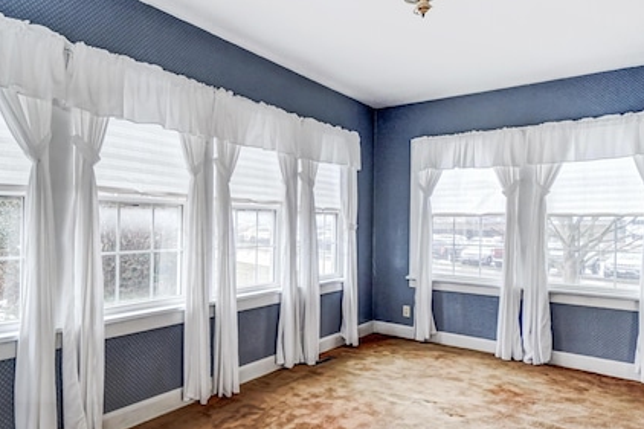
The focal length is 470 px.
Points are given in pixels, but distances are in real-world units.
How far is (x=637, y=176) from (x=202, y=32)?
12.5 ft

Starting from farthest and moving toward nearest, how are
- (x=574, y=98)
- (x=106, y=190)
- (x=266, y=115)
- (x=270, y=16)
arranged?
1. (x=574, y=98)
2. (x=266, y=115)
3. (x=270, y=16)
4. (x=106, y=190)

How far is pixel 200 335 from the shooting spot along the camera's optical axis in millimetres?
3185

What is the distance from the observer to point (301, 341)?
4.30m

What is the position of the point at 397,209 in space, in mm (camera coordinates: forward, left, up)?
(5588, -837, 41)

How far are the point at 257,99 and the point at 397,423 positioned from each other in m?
2.66

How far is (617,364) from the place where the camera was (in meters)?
4.42

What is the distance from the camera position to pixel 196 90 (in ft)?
10.6

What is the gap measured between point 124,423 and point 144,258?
105 cm

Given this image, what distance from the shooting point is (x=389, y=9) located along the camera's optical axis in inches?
128

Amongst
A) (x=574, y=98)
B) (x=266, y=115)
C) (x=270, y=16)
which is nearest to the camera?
(x=270, y=16)

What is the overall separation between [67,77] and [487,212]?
13.4ft

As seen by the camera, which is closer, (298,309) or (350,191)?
(298,309)

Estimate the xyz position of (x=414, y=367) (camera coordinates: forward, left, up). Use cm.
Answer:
(436, -82, -139)

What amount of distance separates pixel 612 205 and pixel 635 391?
1561 mm

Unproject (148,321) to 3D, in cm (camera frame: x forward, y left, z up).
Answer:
(291, 112, -69)

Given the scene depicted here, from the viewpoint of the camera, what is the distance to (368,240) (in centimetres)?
566

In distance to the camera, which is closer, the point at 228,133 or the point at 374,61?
the point at 228,133

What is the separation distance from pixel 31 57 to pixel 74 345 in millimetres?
1523

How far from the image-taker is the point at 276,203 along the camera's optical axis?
419cm

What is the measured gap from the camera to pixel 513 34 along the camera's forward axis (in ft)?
12.3

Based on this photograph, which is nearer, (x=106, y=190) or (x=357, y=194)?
(x=106, y=190)

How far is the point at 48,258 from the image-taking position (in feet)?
7.42
